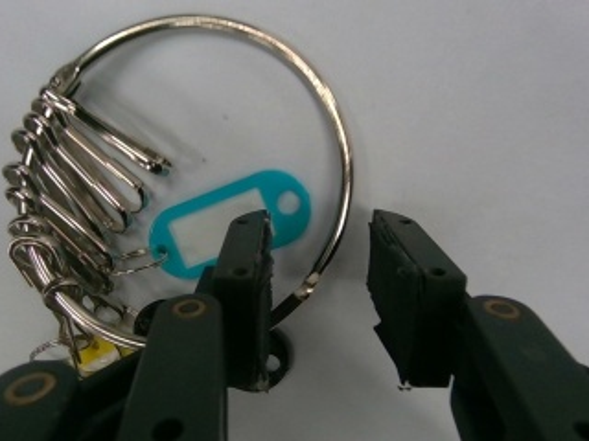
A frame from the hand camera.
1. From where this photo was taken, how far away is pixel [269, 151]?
11.3 centimetres
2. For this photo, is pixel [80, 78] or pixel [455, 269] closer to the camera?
Pixel [455, 269]
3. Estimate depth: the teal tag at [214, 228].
11.7 centimetres
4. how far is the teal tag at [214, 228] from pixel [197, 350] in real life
6.0 centimetres
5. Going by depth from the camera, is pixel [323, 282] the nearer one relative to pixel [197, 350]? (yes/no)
No
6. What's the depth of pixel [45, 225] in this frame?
10.5 centimetres
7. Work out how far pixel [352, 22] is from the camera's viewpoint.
10.6 centimetres
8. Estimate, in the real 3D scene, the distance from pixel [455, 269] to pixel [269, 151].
6.1 centimetres
